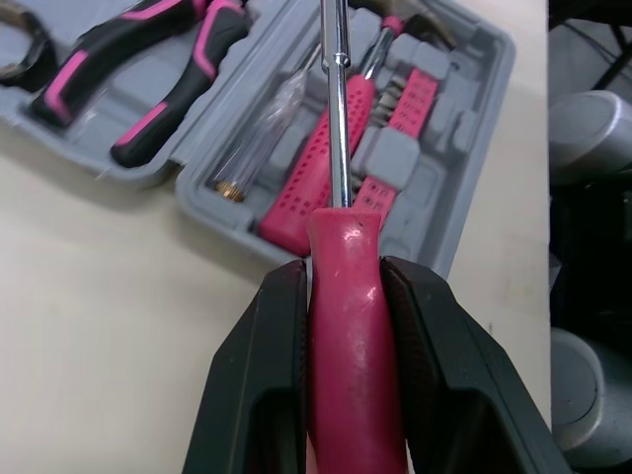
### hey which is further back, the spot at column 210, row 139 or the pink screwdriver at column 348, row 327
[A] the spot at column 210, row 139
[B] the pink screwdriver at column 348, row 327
[A]

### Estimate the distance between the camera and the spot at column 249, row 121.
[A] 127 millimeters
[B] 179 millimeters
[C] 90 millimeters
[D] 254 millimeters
[B]

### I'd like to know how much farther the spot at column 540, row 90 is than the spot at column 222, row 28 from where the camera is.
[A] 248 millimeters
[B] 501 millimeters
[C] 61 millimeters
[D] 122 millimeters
[C]

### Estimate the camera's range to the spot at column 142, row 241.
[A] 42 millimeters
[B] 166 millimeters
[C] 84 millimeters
[B]

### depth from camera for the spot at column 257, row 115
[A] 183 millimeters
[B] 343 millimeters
[A]

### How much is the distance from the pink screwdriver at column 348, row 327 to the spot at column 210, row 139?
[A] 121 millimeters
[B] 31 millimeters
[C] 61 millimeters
[A]

